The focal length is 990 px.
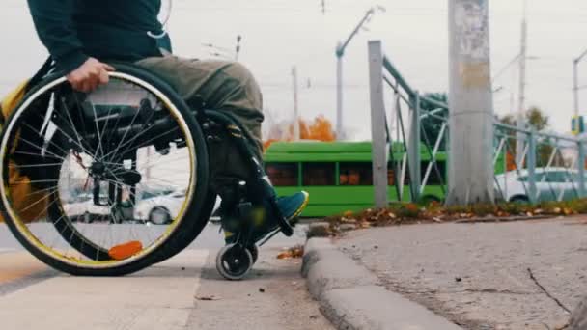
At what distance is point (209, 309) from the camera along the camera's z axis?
407 centimetres

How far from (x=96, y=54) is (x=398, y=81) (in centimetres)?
752

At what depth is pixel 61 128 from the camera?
5.11 meters

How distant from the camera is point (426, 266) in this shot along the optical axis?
184 inches

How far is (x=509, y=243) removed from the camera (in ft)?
18.1

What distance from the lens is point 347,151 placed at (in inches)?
1168

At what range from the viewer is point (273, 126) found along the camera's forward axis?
76.9 meters

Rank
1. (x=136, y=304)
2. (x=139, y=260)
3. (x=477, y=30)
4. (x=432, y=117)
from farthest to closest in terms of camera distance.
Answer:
1. (x=432, y=117)
2. (x=477, y=30)
3. (x=139, y=260)
4. (x=136, y=304)

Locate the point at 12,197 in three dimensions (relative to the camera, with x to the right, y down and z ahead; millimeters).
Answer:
(-1472, 169, 5176)

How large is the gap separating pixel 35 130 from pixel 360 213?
475 cm

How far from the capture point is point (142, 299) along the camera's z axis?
423 centimetres

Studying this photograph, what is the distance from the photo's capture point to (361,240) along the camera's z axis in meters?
6.55

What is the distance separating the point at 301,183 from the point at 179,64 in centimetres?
2392

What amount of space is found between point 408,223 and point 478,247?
10.1ft

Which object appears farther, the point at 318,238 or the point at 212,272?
the point at 318,238

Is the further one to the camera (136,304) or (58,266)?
(58,266)

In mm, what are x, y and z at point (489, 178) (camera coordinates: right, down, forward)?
(2015, 134, 10148)

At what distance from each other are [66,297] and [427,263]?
5.63 feet

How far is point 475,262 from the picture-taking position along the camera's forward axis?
4633 millimetres

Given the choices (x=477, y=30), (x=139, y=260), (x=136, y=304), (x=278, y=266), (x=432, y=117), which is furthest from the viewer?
(x=432, y=117)

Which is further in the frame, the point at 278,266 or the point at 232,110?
the point at 278,266

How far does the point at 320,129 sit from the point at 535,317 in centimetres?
7107

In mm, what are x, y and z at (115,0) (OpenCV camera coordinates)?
(-908, -839, 5043)
